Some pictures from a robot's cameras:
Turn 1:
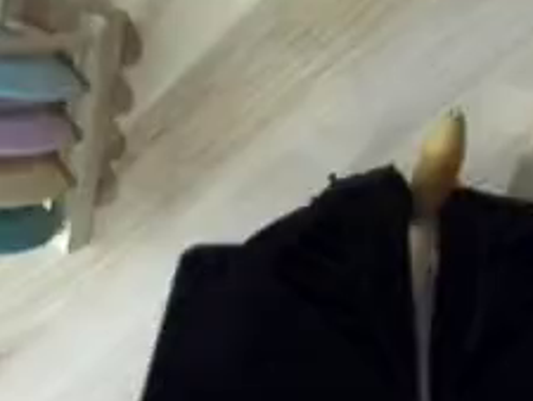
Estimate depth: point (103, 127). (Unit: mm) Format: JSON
{"result_mm": 453}
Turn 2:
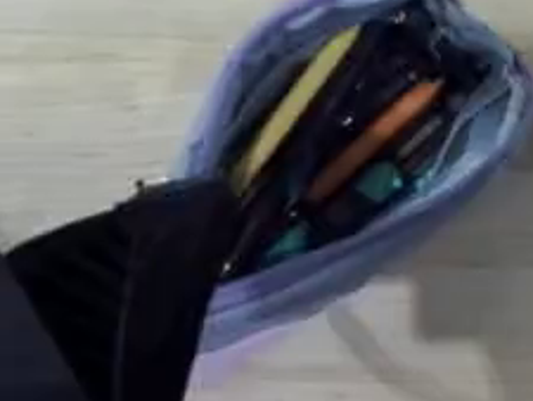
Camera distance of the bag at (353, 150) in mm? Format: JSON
{"result_mm": 389}
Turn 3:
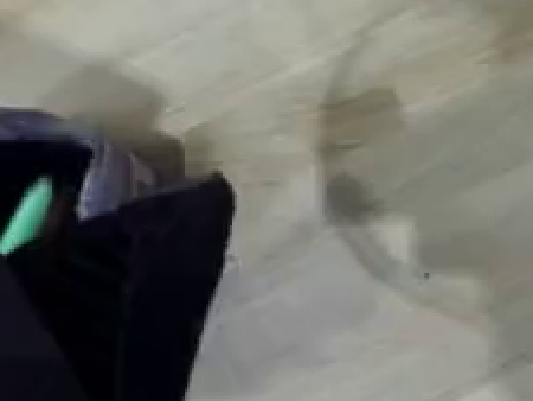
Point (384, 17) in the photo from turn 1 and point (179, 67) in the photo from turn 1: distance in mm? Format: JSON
{"result_mm": 112}
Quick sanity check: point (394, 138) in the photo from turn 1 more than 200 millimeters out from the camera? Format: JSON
{"result": true}
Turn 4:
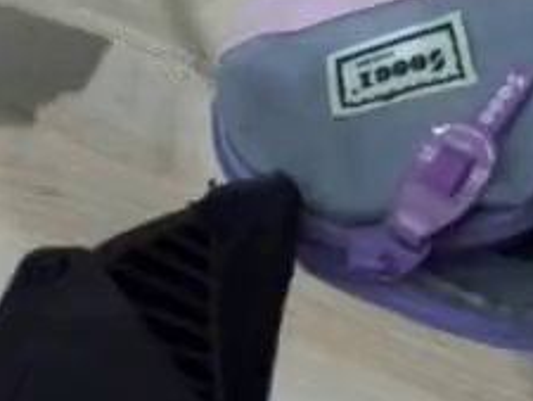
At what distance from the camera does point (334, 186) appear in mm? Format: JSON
{"result_mm": 220}
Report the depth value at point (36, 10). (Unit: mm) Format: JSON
{"result_mm": 294}
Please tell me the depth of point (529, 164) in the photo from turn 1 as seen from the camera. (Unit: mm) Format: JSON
{"result_mm": 342}
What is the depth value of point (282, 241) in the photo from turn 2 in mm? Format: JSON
{"result_mm": 390}
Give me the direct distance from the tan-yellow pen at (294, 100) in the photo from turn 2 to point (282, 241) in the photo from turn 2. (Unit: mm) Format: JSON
{"result_mm": 62}
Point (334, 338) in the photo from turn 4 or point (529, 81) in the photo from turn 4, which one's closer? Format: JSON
{"result": "point (529, 81) in the photo from turn 4"}
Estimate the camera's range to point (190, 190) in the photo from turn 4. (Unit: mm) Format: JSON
{"result_mm": 314}
